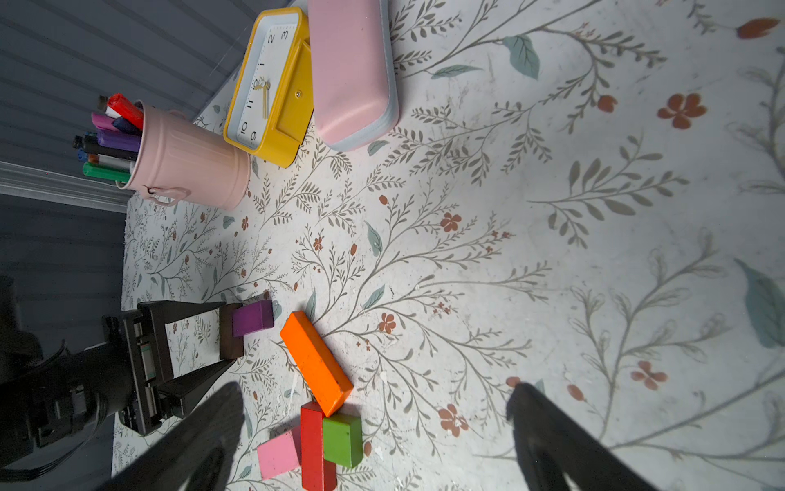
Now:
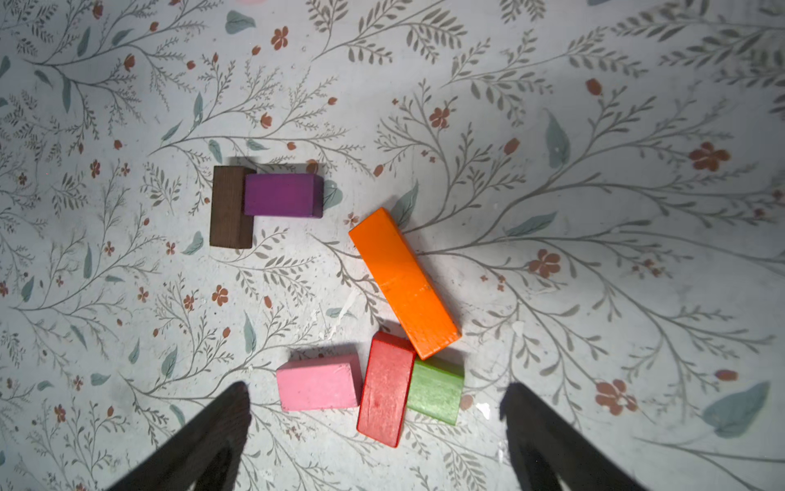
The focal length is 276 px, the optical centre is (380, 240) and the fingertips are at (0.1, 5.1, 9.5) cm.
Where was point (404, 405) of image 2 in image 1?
[322, 459]
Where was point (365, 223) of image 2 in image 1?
[286, 324]
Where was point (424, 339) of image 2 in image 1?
[325, 401]
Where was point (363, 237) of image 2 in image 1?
[286, 334]
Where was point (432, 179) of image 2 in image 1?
[321, 283]
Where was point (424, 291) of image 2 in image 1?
[319, 363]
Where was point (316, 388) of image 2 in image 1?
[276, 457]
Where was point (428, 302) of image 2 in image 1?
[323, 372]
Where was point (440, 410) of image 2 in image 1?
[343, 459]
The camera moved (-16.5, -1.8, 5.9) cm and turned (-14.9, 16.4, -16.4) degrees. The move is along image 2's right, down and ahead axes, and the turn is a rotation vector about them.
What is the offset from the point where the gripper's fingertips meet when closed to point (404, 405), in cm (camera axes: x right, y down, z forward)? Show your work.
Same point in image 1: (322, 459)
Lens distortion: small
Corrected for the turn = (322, 459) rotated by (14.9, -16.4, 16.4) degrees = (198, 346)
Shift in x = 198 - 404 = -206 px
Pixels from centre = 198 - 380 = -182 px
Depth = (focal length × move right - pixels from centre × move ahead) / shift = (276 × (-16.5) - (-182) × 5.9) / (-206) = (-4554 - (-1073.8)) / (-206) = -3480.2 / (-206) = 16.9 cm
Right of the camera ≈ 1.5 cm
Down from the camera ≈ 9.5 cm
From the fingertips = (right, down, depth) - fingertips = (1.5, 9.5, 16.9) - (0.1, 5.1, 9.5) = (1.4, 4.4, 7.4) cm
If I closed now, would that point be between the fingertips? no
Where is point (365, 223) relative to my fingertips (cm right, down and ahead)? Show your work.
Same point in image 1: (286, 324)
Lens distortion: small
Corrected for the turn = (286, 324) rotated by (14.9, -16.4, 16.4) degrees = (178, 212)
Shift in x = 178 - 365 = -187 px
Pixels from centre = 178 - 380 = -202 px
Depth = (focal length × move right - pixels from centre × move ahead) / shift = (276 × (-16.5) - (-202) × 5.9) / (-187) = (-4554 - (-1191.8)) / (-187) = -3362.2 / (-187) = 18.0 cm
Right of the camera = (x - centre x) × depth / focal length = (365 - 380) × 18.0 / 276 = -1.0 cm
Down from the camera = (y - centre y) × depth / focal length = (223 - 240) × 18.0 / 276 = -1.1 cm
From the fingertips = (right, down, depth) - fingertips = (-1.0, -1.1, 18.0) - (0.1, 5.1, 9.5) = (-1.1, -6.2, 8.5) cm
If I closed now, would that point be between the fingertips? no
